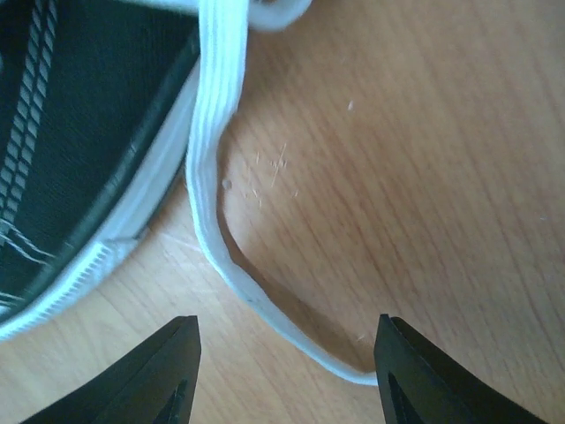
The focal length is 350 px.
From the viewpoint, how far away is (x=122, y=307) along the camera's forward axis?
0.129m

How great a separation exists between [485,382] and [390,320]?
61 mm

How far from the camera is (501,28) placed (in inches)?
3.47

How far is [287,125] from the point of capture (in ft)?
0.337

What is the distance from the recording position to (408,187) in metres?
0.102

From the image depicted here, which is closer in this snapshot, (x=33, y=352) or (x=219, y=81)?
(x=219, y=81)

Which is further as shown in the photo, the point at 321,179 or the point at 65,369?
the point at 65,369

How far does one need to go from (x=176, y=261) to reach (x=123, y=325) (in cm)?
3.7

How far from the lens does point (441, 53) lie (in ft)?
0.300

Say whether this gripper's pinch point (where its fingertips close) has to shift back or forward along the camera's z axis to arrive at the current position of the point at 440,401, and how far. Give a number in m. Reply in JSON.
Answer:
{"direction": "back", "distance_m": 0.039}

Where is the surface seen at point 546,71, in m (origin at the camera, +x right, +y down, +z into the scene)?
(0.068, -0.037, 0.089)

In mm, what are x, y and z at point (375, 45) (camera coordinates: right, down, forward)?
(25, -45, 94)

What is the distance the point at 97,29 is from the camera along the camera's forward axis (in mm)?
74

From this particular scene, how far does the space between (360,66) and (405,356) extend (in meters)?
0.074

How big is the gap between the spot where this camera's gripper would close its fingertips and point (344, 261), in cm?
3.0

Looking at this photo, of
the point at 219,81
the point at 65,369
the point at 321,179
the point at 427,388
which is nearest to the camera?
the point at 427,388

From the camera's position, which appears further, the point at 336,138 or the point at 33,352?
the point at 33,352

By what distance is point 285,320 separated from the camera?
0.119 m

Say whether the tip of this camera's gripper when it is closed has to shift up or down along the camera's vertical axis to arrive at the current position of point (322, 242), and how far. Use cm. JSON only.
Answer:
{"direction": "up", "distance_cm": 2.4}

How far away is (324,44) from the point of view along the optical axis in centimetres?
9.5

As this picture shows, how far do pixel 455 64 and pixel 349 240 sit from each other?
57 millimetres

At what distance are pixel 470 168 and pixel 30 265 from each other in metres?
0.123

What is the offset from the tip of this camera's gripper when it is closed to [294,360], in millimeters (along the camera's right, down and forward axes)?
(3, 20, 28)

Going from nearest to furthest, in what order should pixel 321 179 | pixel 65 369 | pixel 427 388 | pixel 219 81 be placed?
pixel 427 388, pixel 219 81, pixel 321 179, pixel 65 369

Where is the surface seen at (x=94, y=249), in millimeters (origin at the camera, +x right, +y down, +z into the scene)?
(-52, 11, 95)

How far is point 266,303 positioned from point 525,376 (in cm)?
8.8

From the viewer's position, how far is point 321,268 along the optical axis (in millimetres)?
113
